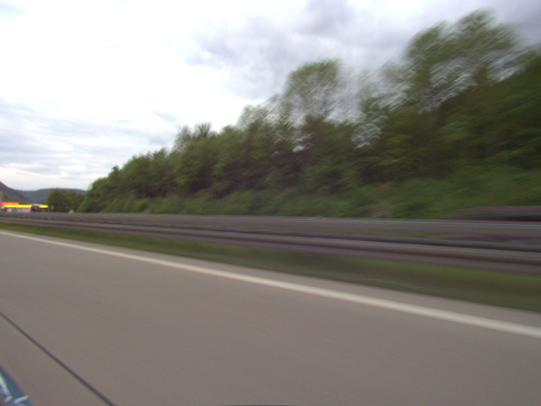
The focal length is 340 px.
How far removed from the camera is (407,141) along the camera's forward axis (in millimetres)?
39184

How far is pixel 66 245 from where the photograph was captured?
13.1 meters

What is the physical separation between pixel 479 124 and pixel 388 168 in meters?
10.6

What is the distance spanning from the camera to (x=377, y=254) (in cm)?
652

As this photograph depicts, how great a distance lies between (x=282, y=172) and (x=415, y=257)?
137ft

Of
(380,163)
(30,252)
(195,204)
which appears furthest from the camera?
(195,204)

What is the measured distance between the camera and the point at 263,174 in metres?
50.7

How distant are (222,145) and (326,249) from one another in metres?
49.0

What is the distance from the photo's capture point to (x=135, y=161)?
75.8 meters

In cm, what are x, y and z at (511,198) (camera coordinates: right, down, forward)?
(1844, -33, 2635)

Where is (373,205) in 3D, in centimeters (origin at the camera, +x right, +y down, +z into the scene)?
(1092, 27, 3618)

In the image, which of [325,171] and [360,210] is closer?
[360,210]

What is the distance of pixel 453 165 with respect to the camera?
3838cm

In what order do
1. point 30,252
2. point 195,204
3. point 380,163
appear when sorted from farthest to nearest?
point 195,204 → point 380,163 → point 30,252

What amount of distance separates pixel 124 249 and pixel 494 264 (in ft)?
35.0

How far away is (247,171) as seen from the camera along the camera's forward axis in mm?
50581

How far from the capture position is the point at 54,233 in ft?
58.7

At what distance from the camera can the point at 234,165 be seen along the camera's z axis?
176ft

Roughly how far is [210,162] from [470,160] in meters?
39.7

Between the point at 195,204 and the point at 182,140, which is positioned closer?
the point at 195,204

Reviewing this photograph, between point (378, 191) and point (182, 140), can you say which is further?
point (182, 140)

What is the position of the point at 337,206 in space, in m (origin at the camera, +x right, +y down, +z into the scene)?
(7.11, 0.37, 36.13)

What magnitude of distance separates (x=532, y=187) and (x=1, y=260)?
3181 cm
